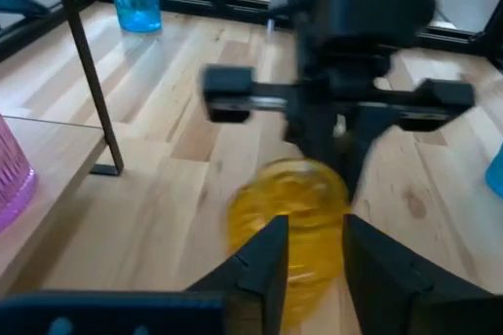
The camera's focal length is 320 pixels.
### If a tool sits on the left side of the pink vase in the camera's view and pushes it sideways, will the pink vase move away from the gripper?
No

### To tow the pink vase further from the centre of the photo, which side of it should the rope be tied to, left or right?
Left

